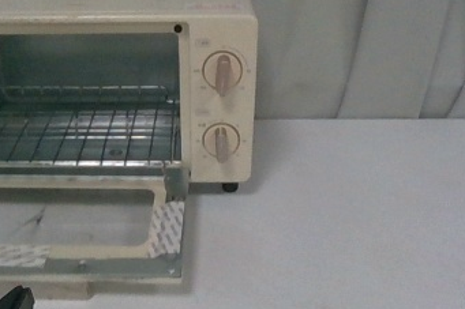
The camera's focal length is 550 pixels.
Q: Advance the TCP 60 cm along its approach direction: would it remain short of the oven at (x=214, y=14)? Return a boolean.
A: false
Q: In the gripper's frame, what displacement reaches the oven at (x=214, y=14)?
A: right by 1.5 cm / down by 5.5 cm / forward by 41.9 cm
